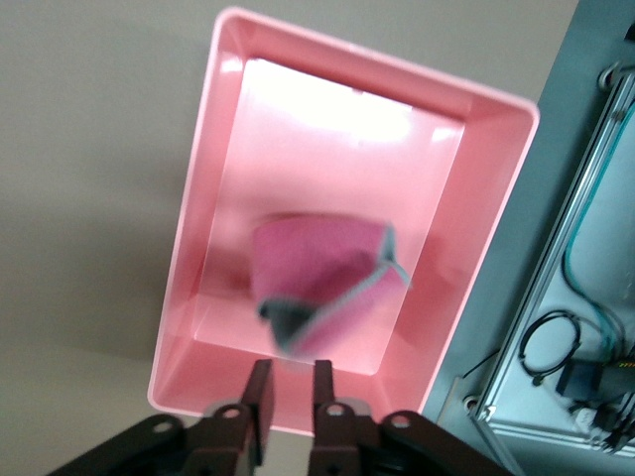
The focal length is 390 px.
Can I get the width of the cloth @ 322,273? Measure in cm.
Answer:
14.8cm or so.
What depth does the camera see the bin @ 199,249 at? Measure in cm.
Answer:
Close to 36.1cm.
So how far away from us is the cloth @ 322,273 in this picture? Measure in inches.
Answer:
The camera is 13.5in from the cloth @ 322,273.
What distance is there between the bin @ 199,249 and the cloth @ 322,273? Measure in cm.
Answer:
Just about 11.9cm.
